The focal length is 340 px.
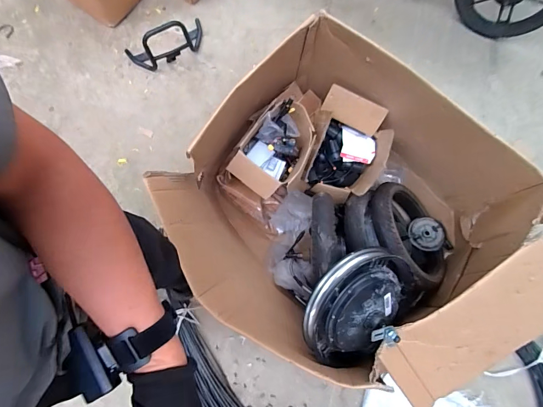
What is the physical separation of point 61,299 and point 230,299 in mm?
560

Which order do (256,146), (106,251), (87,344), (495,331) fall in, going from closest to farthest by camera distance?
1. (106,251)
2. (87,344)
3. (495,331)
4. (256,146)

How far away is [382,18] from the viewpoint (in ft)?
4.731

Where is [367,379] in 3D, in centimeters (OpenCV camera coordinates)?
(21.3, 38.9, 74.6)

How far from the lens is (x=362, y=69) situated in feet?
3.148

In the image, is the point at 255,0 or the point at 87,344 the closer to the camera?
the point at 87,344

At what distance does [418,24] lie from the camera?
1.411 metres

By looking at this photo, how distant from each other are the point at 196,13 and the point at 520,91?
1.404 metres

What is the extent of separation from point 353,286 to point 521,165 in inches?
20.01

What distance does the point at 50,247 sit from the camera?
10.92 inches

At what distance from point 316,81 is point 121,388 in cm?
126.6

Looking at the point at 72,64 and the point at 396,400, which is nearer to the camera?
the point at 396,400

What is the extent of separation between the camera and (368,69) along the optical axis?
0.947 m

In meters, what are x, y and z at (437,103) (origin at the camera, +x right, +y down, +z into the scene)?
(0.432, -0.259, 0.877)

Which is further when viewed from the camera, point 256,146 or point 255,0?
point 255,0

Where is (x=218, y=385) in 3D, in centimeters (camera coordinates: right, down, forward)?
(-18.4, 62.6, 116.2)

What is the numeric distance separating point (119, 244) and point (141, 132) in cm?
118.3

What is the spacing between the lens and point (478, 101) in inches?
56.00

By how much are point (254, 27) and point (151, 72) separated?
47.4 cm

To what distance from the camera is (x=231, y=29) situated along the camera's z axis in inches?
56.70

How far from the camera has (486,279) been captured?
2.447 feet

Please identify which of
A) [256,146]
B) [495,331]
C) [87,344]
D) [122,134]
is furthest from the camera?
[122,134]

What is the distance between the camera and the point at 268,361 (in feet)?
3.912
